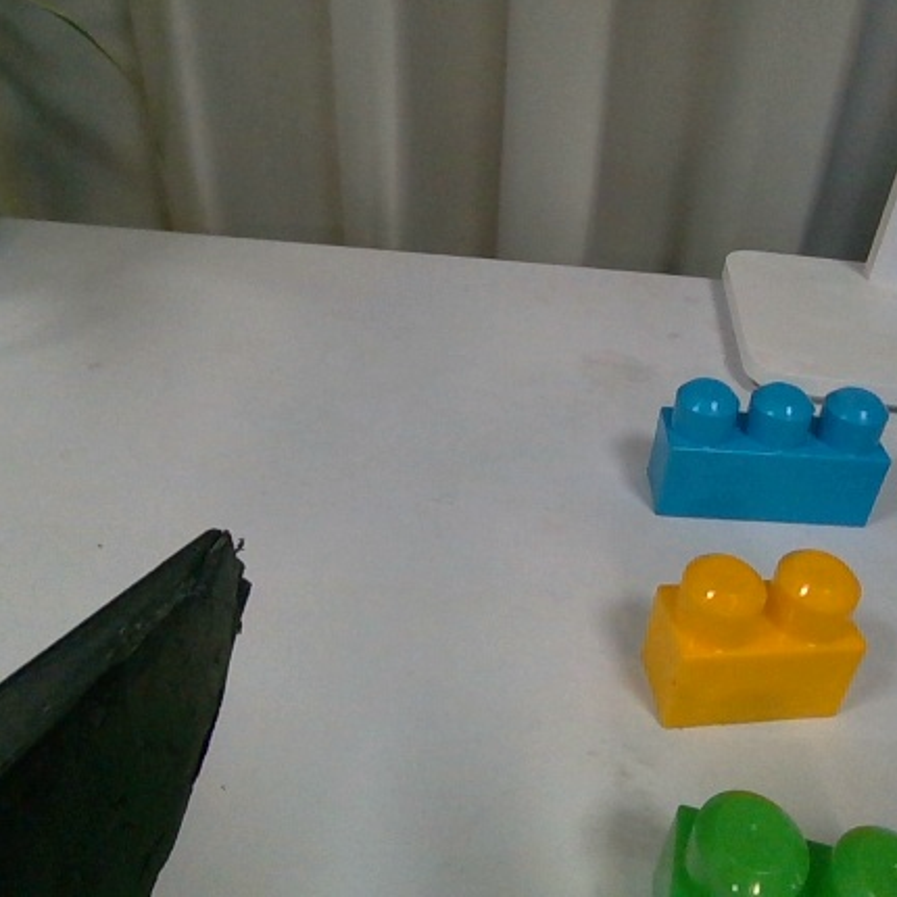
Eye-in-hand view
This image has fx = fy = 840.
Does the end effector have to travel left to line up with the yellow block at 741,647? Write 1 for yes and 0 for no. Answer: 0
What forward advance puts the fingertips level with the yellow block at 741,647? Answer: approx. 113 millimeters
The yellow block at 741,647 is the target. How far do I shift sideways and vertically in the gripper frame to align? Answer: right 68 millimeters, then down 132 millimeters
